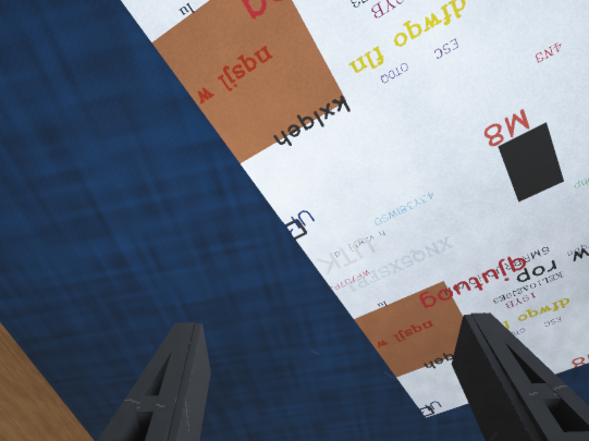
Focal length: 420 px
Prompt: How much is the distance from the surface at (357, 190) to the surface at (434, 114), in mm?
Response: 33 millimeters

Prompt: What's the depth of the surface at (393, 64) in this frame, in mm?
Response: 121 millimeters

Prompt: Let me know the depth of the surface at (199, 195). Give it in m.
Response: 0.142 meters

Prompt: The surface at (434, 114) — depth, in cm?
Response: 12.9 centimeters

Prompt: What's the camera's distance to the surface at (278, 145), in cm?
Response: 13.3 centimeters

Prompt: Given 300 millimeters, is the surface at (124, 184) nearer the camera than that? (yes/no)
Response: yes

